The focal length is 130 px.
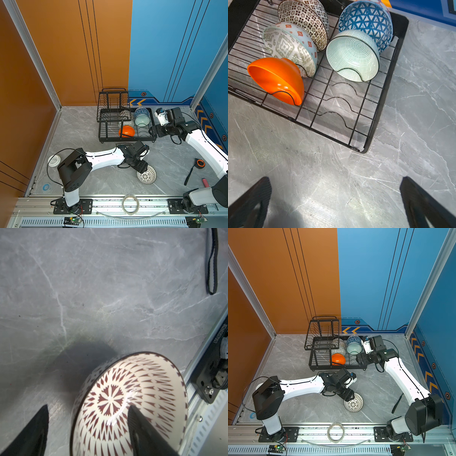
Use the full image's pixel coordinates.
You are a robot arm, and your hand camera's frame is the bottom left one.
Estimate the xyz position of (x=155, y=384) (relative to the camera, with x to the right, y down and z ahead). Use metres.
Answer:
(0.042, 0.043, 0.149)

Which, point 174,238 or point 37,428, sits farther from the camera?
point 174,238

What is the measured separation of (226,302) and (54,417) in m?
0.341

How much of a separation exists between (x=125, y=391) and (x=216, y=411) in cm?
24.1

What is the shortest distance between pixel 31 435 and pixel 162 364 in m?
0.110

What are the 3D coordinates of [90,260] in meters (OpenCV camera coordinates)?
(-0.026, -0.083, 0.136)

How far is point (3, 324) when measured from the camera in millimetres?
97

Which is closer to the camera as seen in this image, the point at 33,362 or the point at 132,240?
the point at 33,362

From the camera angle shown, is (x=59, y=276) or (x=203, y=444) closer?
(x=59, y=276)

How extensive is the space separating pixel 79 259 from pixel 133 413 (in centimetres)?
14.2

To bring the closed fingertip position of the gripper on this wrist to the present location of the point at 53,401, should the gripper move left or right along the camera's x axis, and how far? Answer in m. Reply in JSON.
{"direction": "left", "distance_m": 0.045}

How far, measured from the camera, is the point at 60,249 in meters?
0.118

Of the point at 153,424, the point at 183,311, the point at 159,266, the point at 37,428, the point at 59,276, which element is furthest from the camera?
the point at 183,311

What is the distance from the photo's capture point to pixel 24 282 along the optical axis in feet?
0.340

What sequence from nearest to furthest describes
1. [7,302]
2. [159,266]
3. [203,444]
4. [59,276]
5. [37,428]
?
1. [37,428]
2. [7,302]
3. [59,276]
4. [159,266]
5. [203,444]

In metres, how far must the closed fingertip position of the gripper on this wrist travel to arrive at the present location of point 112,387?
0.057

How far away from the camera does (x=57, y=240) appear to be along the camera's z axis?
0.116 meters

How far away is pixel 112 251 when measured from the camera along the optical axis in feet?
0.490

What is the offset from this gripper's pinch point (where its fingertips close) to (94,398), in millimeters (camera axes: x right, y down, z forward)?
(-2, 6, 42)

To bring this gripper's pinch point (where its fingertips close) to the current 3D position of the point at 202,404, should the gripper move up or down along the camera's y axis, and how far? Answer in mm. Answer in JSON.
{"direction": "down", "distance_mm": 57}

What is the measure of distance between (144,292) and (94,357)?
10.6 centimetres

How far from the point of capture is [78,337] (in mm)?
136

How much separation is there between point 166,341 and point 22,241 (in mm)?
207

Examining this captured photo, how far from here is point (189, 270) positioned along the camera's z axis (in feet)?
0.726

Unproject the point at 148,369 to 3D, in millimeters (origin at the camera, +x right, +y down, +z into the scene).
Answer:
(33, 26, 140)

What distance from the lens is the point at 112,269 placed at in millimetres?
151

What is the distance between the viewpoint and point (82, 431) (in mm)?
119
